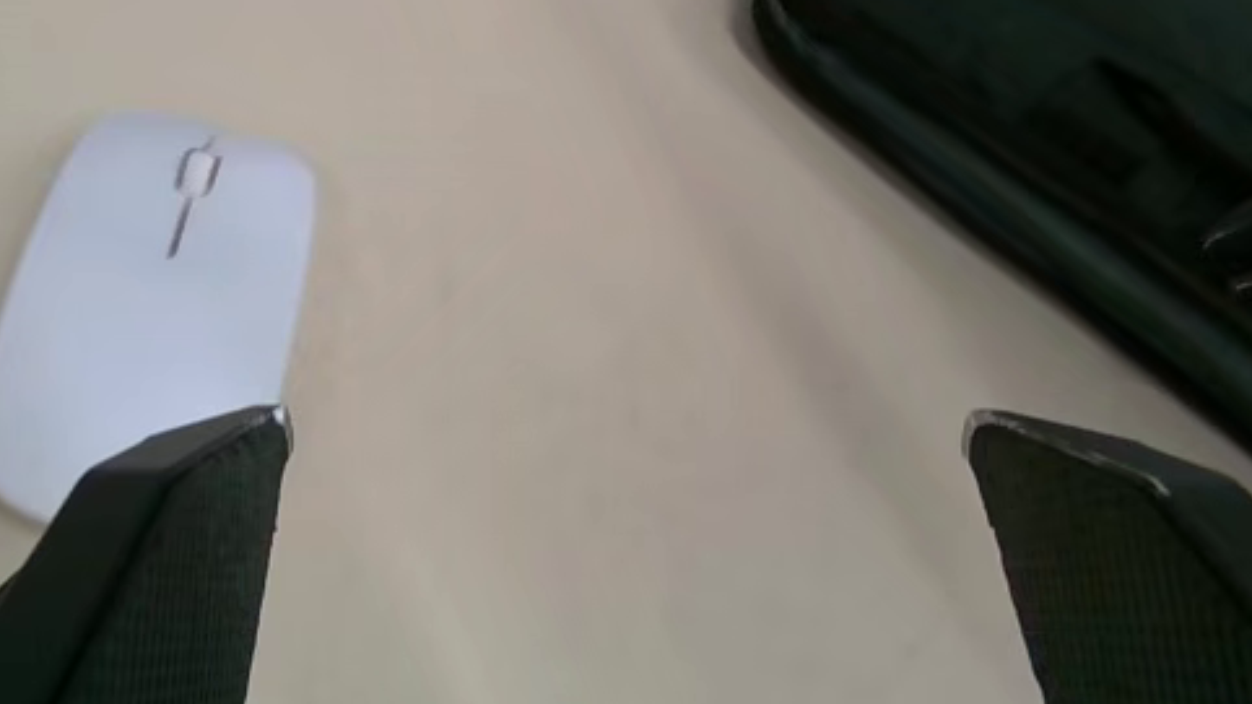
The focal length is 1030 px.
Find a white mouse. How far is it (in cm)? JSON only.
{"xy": [157, 289], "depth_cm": 21.7}
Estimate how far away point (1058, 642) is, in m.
0.086
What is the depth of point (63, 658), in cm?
6.0
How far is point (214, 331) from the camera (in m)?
0.215
